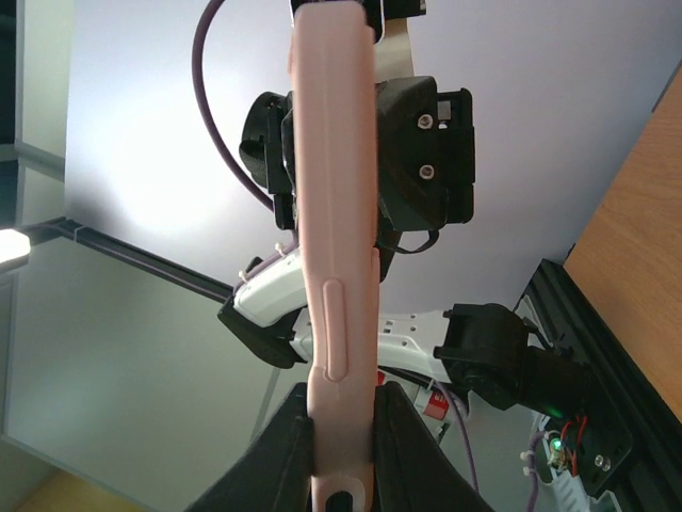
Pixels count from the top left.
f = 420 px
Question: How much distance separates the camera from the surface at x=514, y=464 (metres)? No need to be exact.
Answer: 0.52

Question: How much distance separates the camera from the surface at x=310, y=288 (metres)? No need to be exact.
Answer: 0.07

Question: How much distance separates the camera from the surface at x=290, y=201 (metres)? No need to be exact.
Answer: 0.22

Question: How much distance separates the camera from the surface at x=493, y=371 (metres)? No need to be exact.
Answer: 0.39

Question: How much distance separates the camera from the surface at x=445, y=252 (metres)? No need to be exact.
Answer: 0.73

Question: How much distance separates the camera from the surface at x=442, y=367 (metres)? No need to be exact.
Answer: 0.42

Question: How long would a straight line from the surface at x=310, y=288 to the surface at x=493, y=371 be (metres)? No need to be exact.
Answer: 0.37

